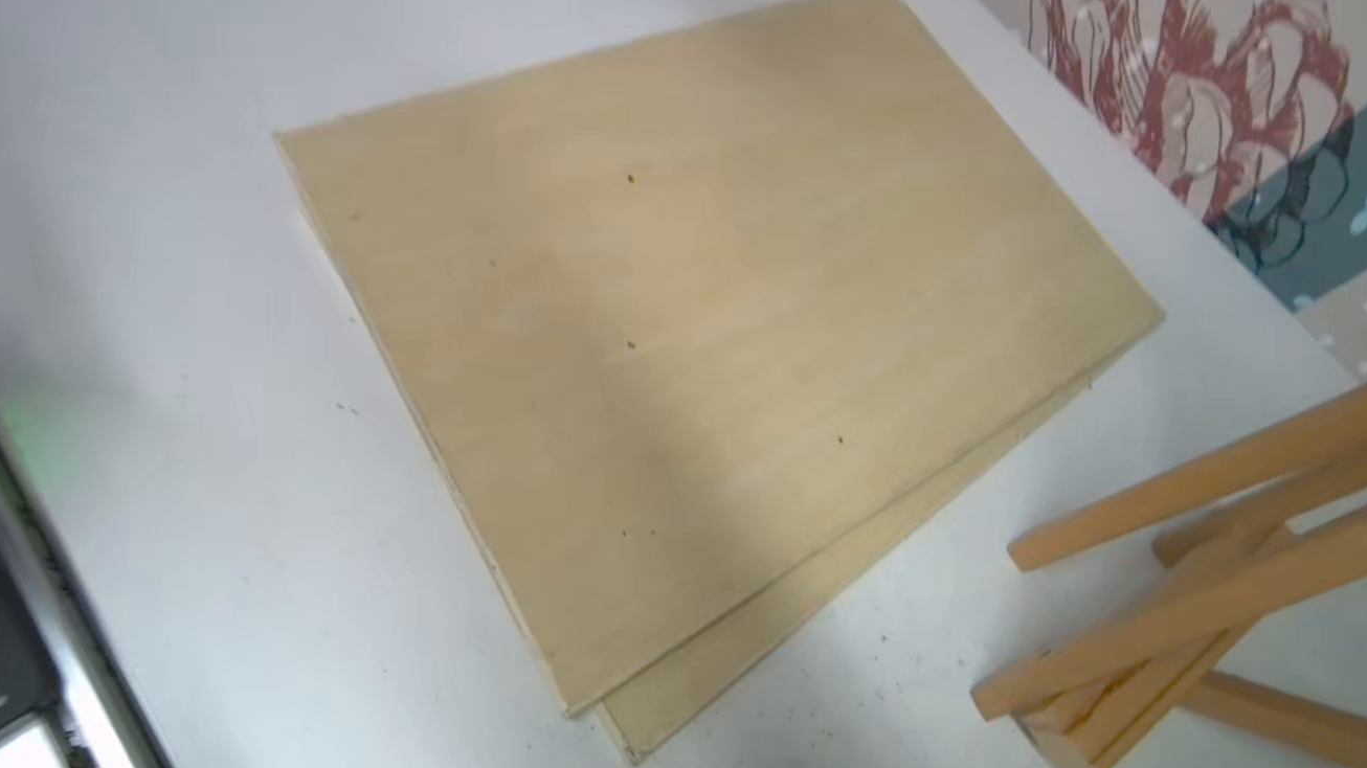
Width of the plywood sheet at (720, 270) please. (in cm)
I'd say 29.7 cm.
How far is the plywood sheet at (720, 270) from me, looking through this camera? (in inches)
I'd say 15.1 in.
